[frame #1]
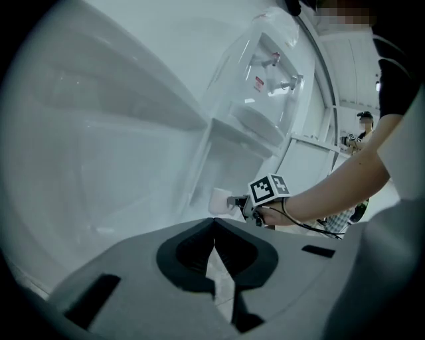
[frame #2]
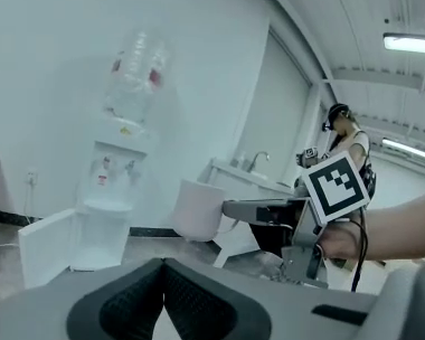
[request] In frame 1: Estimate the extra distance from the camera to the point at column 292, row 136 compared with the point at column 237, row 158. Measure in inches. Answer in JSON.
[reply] {"result_in": 21.7}
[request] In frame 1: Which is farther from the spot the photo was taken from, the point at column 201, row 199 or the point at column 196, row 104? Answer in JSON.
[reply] {"result": "point at column 201, row 199"}
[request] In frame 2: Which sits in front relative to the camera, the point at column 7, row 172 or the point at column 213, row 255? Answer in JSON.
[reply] {"result": "point at column 7, row 172"}
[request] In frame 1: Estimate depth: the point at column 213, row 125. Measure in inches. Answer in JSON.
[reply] {"result_in": 8.5}
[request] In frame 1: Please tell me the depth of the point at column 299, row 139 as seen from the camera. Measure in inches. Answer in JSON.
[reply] {"result_in": 32.3}
